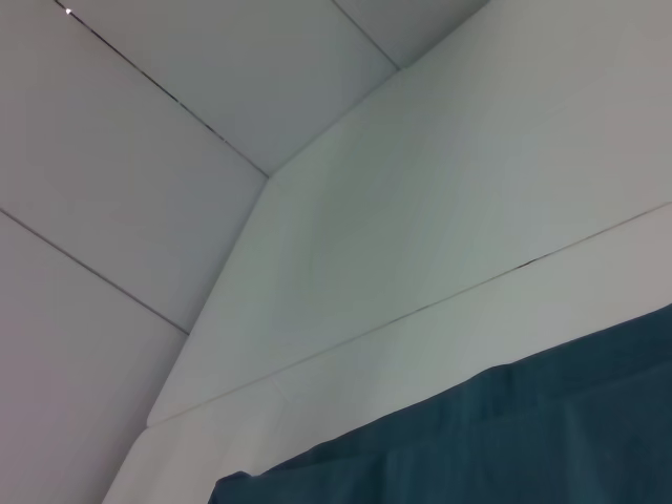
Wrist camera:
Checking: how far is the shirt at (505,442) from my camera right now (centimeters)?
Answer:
About 38.5 cm
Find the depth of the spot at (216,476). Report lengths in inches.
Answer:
About 26.9 in
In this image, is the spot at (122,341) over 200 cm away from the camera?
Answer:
No
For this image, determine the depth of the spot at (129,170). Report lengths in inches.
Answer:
About 45.8 in
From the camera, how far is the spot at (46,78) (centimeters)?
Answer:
About 111.3 cm
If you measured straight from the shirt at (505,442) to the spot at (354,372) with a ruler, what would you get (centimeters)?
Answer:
About 22.4 cm
